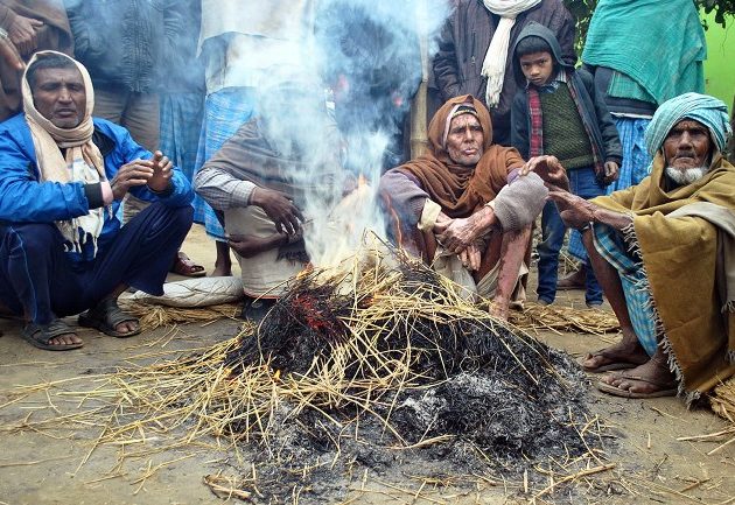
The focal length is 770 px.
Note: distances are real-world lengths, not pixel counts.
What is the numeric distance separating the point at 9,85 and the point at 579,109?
360cm

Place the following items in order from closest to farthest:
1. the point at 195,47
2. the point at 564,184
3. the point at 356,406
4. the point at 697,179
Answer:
the point at 356,406 < the point at 697,179 < the point at 564,184 < the point at 195,47

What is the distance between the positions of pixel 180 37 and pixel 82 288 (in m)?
2.08

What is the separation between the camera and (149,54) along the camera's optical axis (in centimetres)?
541

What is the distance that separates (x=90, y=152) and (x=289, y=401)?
2259 millimetres

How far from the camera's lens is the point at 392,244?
4266mm

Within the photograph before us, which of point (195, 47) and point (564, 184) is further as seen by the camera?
point (195, 47)

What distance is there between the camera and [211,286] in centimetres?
509

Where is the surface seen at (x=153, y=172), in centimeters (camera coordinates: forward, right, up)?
(434, -120, 45)

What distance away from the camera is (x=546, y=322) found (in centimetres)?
484

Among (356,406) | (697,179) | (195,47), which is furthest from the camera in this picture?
(195,47)

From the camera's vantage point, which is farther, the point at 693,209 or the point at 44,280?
the point at 44,280

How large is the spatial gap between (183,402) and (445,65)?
3.40 metres

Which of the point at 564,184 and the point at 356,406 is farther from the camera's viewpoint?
the point at 564,184

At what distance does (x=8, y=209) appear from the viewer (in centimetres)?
408

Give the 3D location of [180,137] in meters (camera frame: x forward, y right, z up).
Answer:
(5.84, -1.41, 0.87)

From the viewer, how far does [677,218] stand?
354 centimetres

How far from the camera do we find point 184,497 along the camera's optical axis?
2615 mm

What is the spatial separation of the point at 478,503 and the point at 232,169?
2832 millimetres

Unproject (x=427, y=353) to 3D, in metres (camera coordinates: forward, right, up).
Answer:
(3.39, 0.26, -0.44)

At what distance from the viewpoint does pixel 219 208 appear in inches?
187

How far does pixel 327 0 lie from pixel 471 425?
11.6 ft

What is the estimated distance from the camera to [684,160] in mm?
3820
